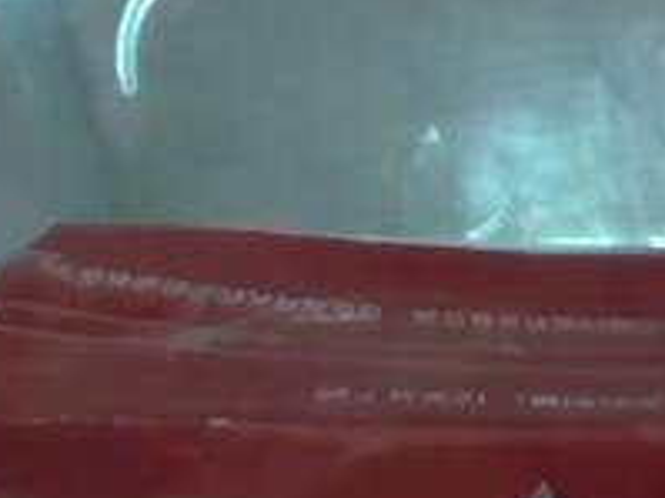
<question>Estimate how far the spot at pixel x=152, y=138 lies from the spot at pixel x=606, y=222 in the physical scene.
A. 0.042 m
B. 0.020 m
C. 0.088 m</question>
<answer>C</answer>
<question>How far does the spot at pixel x=442, y=295 sit from the spot at pixel x=101, y=188?
A. 0.163 m
B. 0.284 m</question>
<answer>A</answer>
<question>what depth is the spot at pixel x=526, y=18 at
A. 0.198 m
B. 0.928 m
C. 0.428 m</question>
<answer>A</answer>
<question>From this vantage point, how far off is the spot at pixel x=1, y=175?
A. 0.136 m
B. 0.048 m
C. 0.229 m
D. 0.080 m</question>
<answer>C</answer>
<question>How far from the camera would you say the spot at pixel x=442, y=295 is?
A. 0.072 m
B. 0.031 m
C. 0.047 m
D. 0.110 m</question>
<answer>A</answer>
<question>Tell me how far into the scene the spot at pixel x=101, y=188 sits, measured from the camera.
A. 0.227 m
B. 0.115 m</question>
<answer>A</answer>
